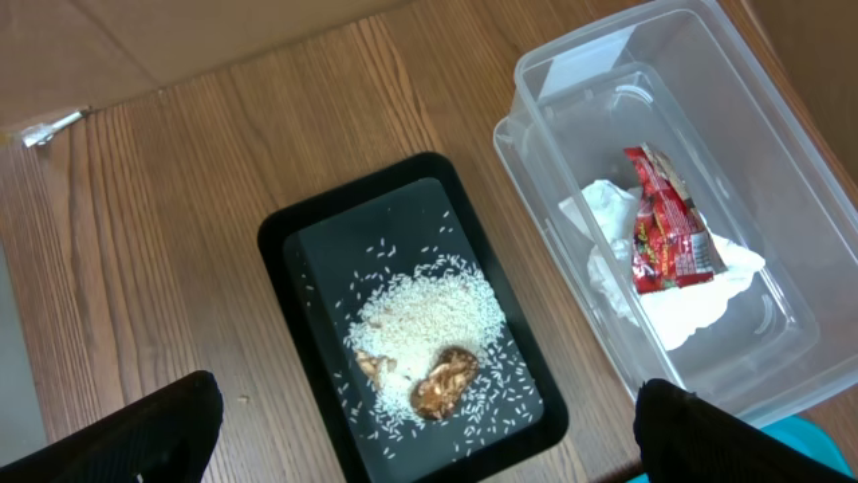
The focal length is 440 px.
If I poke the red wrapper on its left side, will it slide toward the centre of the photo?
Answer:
no
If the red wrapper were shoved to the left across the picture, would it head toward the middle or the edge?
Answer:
the middle
